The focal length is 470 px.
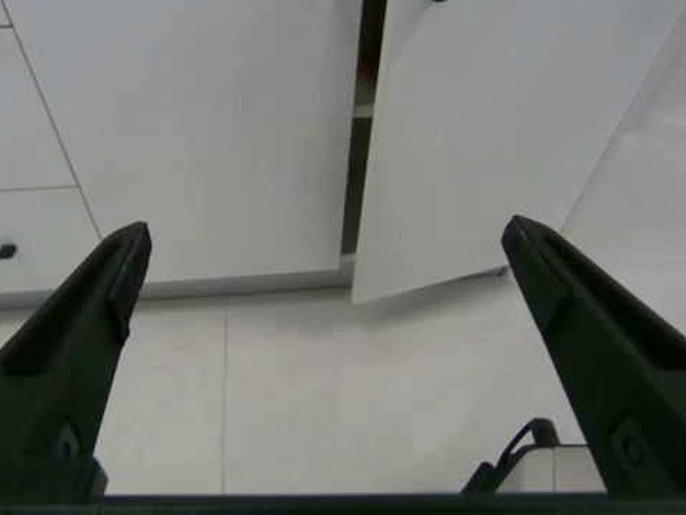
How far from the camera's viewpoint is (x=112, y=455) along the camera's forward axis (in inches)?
26.54

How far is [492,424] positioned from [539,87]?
0.498 m

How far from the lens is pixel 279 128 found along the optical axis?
0.607 metres

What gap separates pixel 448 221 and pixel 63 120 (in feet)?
1.835

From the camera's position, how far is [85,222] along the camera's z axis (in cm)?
66.6

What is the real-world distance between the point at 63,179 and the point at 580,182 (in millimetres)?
750

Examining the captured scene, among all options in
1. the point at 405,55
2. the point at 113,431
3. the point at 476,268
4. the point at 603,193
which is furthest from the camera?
the point at 603,193

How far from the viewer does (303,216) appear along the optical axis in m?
0.716

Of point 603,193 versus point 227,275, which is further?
point 603,193

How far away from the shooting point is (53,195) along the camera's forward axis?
2.056 feet

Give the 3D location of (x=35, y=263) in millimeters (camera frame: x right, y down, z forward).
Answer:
(-497, 10, 708)

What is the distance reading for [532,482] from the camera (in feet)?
1.557

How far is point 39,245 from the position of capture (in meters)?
0.684

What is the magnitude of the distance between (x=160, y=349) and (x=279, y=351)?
0.689ft

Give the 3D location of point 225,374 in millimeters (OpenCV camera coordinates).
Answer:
(-202, 199, 778)

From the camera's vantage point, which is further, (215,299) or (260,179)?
(215,299)

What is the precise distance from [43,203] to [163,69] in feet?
0.926

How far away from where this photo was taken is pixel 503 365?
2.728ft

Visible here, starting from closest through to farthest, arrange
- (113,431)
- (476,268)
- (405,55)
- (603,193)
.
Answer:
1. (405,55)
2. (113,431)
3. (476,268)
4. (603,193)

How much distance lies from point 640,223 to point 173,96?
1037mm

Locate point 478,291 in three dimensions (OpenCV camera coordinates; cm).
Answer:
(25.8, 6.6, 93.7)

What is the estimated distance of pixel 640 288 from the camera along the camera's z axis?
0.996 metres

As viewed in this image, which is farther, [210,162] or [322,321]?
[322,321]
